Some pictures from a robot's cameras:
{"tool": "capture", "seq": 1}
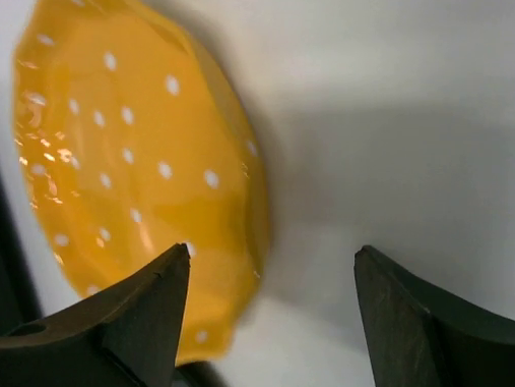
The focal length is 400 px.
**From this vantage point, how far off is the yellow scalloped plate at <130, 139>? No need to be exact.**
20 centimeters

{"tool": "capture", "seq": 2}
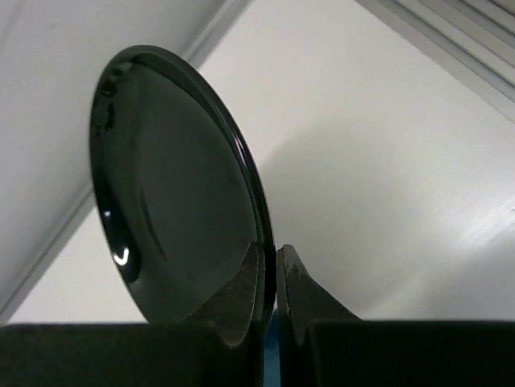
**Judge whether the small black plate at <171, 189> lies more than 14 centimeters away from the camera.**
Yes

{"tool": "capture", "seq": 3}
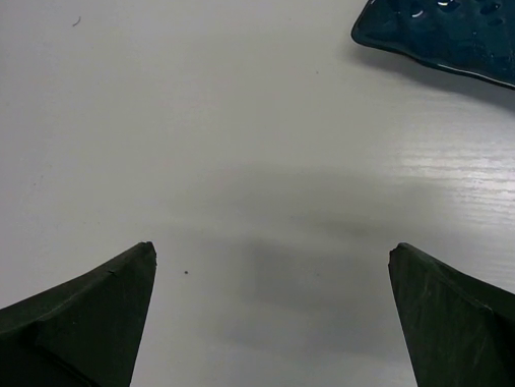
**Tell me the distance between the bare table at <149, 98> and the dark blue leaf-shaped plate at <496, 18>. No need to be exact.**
22 centimeters

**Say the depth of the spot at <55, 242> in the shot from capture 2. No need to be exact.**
58 centimeters

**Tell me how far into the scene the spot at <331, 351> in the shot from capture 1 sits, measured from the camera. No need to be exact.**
17 centimeters

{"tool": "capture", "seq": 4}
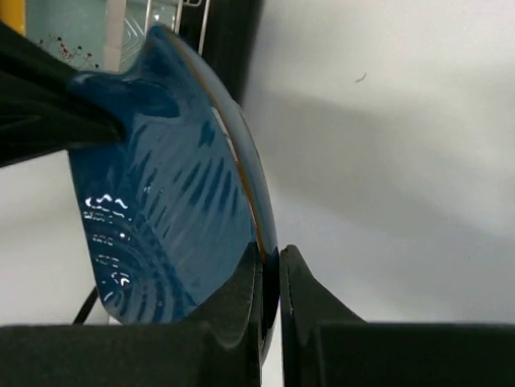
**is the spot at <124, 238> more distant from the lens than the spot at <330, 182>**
No

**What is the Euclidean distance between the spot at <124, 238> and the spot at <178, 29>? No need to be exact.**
24 centimeters

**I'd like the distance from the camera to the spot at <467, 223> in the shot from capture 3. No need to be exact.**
21 centimeters

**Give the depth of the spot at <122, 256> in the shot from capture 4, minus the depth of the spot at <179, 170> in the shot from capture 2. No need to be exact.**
4 centimeters

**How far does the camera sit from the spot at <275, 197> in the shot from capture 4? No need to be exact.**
36 centimeters

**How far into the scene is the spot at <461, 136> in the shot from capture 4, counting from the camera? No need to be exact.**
21 centimeters

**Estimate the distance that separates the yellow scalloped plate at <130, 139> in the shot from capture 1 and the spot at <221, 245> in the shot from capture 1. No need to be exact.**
7 centimeters

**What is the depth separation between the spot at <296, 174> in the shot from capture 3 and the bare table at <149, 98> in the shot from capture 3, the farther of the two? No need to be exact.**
4 centimeters

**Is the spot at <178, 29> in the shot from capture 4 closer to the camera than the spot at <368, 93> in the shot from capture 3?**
No

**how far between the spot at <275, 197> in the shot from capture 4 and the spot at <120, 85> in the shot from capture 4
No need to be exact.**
20 centimeters

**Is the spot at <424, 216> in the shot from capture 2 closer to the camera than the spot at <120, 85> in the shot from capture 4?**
No

